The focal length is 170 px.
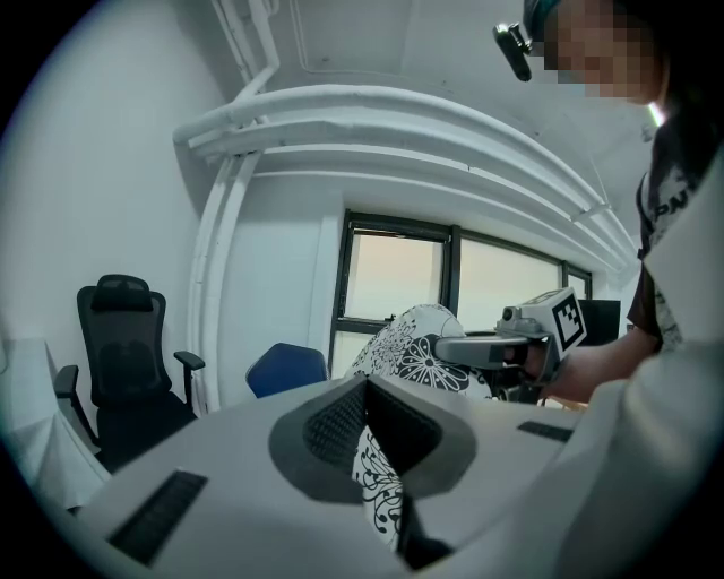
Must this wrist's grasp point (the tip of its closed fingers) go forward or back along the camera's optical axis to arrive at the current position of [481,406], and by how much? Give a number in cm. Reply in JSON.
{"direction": "back", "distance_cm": 5.5}

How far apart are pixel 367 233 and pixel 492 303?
4.014 ft

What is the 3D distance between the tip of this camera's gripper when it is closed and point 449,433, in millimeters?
69

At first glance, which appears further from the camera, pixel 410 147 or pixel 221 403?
pixel 221 403

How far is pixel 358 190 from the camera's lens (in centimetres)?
101.5

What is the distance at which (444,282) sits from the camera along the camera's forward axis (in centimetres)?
125.6

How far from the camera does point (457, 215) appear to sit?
1.10 metres

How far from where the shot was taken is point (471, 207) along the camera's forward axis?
1023 millimetres

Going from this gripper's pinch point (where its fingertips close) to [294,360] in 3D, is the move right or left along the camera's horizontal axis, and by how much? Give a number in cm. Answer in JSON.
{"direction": "left", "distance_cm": 34.6}

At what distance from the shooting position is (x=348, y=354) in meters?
1.27

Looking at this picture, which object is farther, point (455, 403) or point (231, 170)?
point (231, 170)

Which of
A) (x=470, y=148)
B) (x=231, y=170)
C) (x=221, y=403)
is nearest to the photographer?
(x=470, y=148)

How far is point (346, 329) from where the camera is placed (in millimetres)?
1246

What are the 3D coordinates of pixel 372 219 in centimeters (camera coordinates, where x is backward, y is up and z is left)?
(-126.4, 53.9, -7.5)

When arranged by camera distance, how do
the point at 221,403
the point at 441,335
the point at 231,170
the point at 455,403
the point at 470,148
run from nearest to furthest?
the point at 455,403, the point at 441,335, the point at 470,148, the point at 231,170, the point at 221,403

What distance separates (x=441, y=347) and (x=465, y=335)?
39mm

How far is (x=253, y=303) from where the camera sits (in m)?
0.98

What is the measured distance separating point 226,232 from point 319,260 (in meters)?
0.57

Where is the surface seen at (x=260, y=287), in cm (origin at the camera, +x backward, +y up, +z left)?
(-98.2, 1.0, 64.5)

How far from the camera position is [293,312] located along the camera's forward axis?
0.98m

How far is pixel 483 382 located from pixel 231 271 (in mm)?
1334

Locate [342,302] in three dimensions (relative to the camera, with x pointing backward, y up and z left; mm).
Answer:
(-1268, -99, 157)

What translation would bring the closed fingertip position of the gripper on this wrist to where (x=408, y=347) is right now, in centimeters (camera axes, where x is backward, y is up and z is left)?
(-7.4, -1.3, -4.4)

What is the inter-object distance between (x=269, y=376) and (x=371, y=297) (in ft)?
2.83

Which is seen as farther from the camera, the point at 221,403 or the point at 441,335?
the point at 221,403

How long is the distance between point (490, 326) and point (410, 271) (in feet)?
2.81

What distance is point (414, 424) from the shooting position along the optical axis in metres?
0.06
